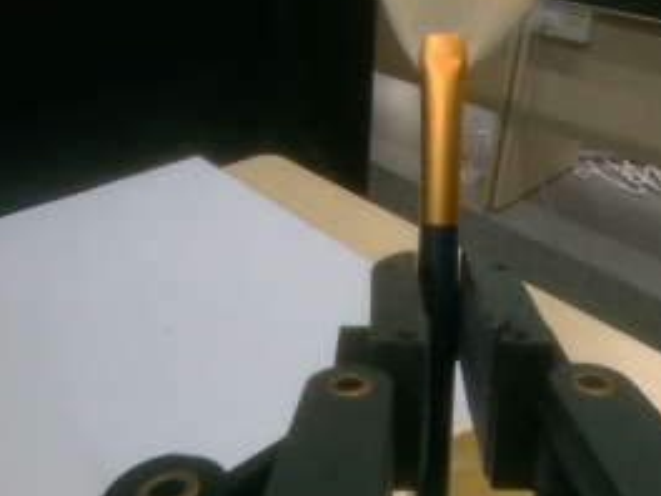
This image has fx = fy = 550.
1. I want the depth gap: how far behind the brush @ 439,149 is pixel 497,199? No need to be exact. Answer in a sentence.
Seen from the camera, pixel 497,199 lies further off than the brush @ 439,149 by about 1686 millimetres.
2. I want the depth gap: how far behind pixel 261,372 is pixel 547,236? No need to be exact. Answer in a sentence.
Seen from the camera, pixel 547,236 lies further off than pixel 261,372 by about 1347 millimetres.
3. I want the depth gap: how far behind pixel 21,366 is pixel 341,214? No need to be exact. Answer in a sentence.
Seen from the camera, pixel 341,214 lies further off than pixel 21,366 by about 192 millimetres.
